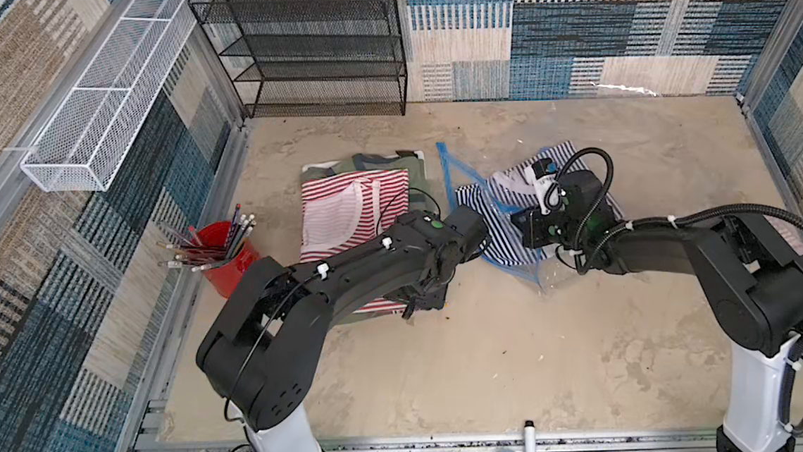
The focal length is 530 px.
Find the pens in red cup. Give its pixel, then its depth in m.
(194, 255), 0.871 m
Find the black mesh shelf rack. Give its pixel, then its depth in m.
(303, 31), 1.112 m
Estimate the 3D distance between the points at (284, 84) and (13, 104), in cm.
57.5
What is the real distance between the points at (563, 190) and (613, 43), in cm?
48.0
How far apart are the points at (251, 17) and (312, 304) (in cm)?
79.6
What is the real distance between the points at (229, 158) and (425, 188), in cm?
48.3
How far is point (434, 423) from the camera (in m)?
0.812
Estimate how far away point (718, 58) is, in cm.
118.8
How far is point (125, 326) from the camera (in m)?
0.862
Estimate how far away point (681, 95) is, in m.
1.268
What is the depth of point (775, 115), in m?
1.175
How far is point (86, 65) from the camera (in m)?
0.751
